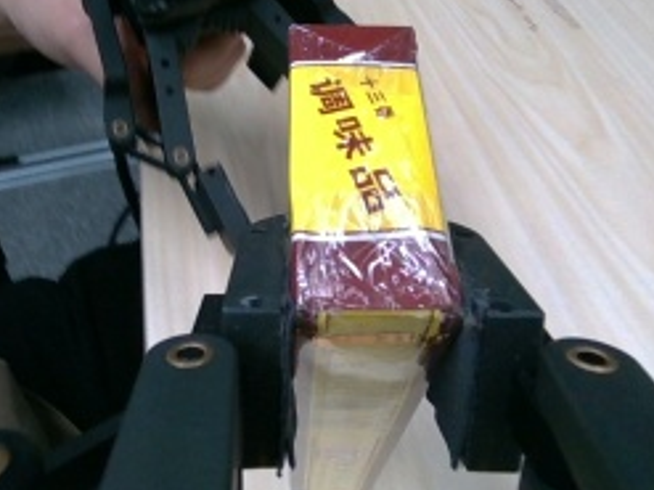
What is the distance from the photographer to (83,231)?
1096 millimetres

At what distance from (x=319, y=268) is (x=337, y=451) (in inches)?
2.64

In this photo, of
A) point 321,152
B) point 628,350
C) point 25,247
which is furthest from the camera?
point 25,247

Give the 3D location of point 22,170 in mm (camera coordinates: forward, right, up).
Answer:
(1180, -646, 157)

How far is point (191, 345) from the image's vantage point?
0.071 meters

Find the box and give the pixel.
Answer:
(358, 186)

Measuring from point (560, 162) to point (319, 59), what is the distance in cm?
24.1

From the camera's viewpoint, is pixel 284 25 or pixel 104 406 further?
pixel 104 406

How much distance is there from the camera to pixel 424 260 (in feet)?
0.261

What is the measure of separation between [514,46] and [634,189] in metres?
0.129

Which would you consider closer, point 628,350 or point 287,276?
point 287,276

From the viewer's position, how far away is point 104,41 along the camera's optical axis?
19.4cm

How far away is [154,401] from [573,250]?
0.838 feet

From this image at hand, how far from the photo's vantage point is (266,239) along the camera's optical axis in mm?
94

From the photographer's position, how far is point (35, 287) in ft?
1.287

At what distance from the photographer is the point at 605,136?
0.319 meters

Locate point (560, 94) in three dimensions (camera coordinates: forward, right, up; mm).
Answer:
(341, 137, 89)

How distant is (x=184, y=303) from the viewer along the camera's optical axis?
0.275 m
